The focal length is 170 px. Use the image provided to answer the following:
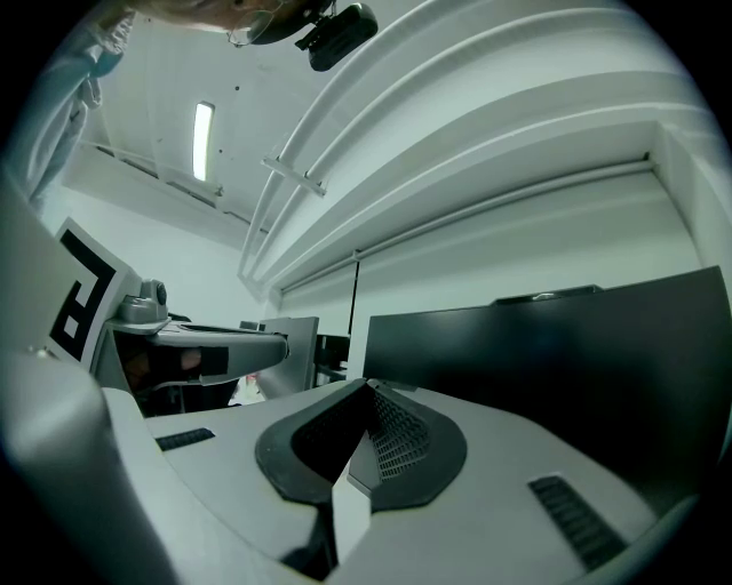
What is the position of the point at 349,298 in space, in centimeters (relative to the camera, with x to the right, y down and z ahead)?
(-12.9, 4.0, 119.8)

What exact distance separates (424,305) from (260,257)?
6.822 feet

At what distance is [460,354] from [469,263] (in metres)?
0.598

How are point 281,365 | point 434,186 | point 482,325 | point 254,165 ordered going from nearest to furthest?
point 482,325
point 281,365
point 434,186
point 254,165

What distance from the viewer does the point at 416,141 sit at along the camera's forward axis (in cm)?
62.7

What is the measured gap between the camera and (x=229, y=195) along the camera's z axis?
229.0 cm

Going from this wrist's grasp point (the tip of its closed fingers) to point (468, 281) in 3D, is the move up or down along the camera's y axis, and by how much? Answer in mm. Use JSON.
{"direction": "up", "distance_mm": 99}

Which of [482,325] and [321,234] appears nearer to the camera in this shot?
[482,325]

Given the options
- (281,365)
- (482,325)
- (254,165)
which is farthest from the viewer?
(254,165)

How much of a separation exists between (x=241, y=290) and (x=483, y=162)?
3.420m

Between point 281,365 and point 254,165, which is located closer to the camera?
point 281,365

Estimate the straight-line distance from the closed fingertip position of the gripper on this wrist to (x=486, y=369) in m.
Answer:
0.147

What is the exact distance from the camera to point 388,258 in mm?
1017

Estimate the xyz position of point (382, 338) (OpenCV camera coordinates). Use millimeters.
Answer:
(24, 76, 280)

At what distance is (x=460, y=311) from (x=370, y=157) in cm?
111.8

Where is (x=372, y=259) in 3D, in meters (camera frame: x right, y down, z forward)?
(0.029, -0.220, 1.131)

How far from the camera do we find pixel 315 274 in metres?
1.657

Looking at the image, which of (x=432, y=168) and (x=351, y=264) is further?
(x=351, y=264)

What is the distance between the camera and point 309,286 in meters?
1.790

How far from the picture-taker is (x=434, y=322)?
0.223m

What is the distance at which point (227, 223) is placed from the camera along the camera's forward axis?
261.4cm

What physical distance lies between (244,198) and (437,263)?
128.11 inches

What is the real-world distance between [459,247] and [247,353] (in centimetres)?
81.4

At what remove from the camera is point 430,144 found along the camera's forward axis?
0.623 m

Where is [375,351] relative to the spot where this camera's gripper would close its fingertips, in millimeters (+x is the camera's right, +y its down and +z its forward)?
(20, 45, 176)

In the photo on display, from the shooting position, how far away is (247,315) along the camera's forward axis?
2602 mm

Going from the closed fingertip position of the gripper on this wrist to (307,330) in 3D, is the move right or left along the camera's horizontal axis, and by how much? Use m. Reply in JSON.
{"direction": "left", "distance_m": 0.148}
